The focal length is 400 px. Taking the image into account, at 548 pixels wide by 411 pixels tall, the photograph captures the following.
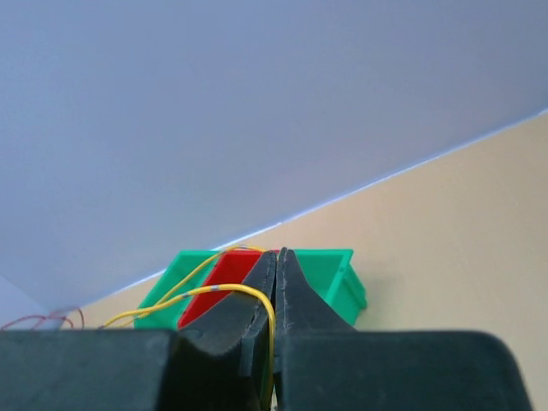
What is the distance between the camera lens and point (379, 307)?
0.509m

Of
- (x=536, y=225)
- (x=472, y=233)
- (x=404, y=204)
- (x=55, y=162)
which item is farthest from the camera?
(x=55, y=162)

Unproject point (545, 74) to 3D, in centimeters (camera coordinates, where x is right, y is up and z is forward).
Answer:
(43.5, 21.1, 61.3)

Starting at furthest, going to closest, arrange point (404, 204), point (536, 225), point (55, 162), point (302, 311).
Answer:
point (55, 162) > point (404, 204) > point (536, 225) > point (302, 311)

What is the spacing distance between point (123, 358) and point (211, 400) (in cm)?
1.8

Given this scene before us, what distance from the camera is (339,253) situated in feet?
1.650

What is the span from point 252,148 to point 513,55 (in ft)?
1.451

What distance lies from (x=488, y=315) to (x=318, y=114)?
1.294 feet

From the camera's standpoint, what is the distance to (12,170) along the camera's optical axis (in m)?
0.725

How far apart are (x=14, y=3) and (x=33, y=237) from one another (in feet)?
1.453

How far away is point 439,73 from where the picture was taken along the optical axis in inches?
24.25

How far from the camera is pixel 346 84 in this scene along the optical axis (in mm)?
629

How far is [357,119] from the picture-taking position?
0.664 m

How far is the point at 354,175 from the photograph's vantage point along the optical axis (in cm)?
72.9

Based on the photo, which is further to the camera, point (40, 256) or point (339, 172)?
point (40, 256)

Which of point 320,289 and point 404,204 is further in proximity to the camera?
point 404,204

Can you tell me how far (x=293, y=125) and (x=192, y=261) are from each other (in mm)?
289

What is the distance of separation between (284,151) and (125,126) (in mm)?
270

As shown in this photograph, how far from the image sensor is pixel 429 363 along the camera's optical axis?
31mm

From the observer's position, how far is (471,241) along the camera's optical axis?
511 millimetres

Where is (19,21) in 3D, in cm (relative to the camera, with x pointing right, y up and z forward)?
(-36.0, 26.0, 57.8)

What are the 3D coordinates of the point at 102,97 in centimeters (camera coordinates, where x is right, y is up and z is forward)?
(-27.3, 17.2, 64.4)

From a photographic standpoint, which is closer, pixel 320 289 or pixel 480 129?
pixel 320 289
